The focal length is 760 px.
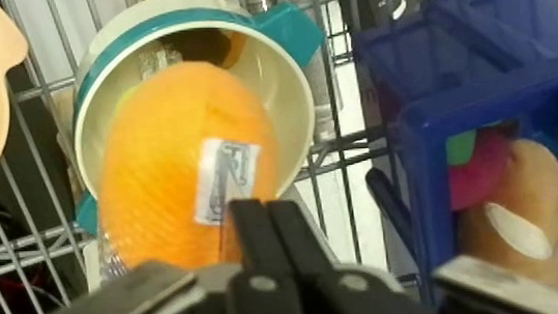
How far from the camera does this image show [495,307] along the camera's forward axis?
0.412 ft

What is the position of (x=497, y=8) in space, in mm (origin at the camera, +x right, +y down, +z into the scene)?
(109, -76, 421)

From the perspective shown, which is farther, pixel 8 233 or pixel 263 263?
pixel 8 233

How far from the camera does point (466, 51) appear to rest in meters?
0.387

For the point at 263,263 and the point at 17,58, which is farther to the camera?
the point at 17,58

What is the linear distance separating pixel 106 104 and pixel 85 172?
39 millimetres

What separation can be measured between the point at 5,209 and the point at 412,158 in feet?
0.858

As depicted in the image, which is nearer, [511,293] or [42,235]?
[511,293]

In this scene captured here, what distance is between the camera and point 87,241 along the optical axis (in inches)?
18.61

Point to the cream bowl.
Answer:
[294, 98]

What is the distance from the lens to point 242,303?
0.116m

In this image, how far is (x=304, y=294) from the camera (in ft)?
0.435

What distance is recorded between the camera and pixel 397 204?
44.3 cm

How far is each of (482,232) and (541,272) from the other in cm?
4.1

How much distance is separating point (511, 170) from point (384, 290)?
35.2 cm

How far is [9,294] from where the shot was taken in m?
0.482

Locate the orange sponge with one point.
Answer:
(180, 153)

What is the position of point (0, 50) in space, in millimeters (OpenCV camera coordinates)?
(-130, -50, 340)

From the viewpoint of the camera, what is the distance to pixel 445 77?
0.373 m
